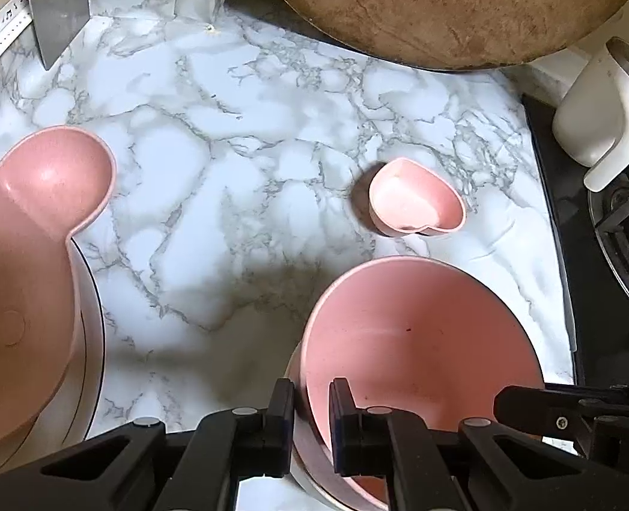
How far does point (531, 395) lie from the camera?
16.2 centimetres

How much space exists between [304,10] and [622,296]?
404 mm

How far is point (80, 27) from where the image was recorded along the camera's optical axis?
359mm

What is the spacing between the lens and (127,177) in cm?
29.4

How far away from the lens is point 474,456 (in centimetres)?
8.2

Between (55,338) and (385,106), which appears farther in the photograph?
(385,106)

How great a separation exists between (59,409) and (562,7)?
51.3 centimetres

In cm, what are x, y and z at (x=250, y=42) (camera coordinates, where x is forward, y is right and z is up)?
(39.7, -6.1, 20.5)

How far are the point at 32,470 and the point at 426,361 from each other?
190 millimetres

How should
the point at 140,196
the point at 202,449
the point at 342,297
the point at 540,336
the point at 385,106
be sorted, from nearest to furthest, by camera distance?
the point at 202,449 < the point at 342,297 < the point at 140,196 < the point at 540,336 < the point at 385,106

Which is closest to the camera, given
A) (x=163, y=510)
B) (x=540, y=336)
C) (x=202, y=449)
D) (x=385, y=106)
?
(x=163, y=510)

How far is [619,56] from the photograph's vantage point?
0.331 meters

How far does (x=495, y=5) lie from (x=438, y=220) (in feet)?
0.745

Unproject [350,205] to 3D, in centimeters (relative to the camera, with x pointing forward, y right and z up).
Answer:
(32.8, 2.6, 3.7)

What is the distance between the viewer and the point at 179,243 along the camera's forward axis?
0.917ft

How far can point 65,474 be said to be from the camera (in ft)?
0.221

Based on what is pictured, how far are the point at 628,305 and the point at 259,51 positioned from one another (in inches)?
16.81

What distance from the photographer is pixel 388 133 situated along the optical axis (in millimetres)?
378

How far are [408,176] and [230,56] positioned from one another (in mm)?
196

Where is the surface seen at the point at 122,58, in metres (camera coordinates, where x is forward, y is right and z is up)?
(0.351, -0.172, 0.179)

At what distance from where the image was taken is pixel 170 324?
0.829 ft

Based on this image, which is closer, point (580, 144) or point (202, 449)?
point (202, 449)

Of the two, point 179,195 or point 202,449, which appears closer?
point 202,449
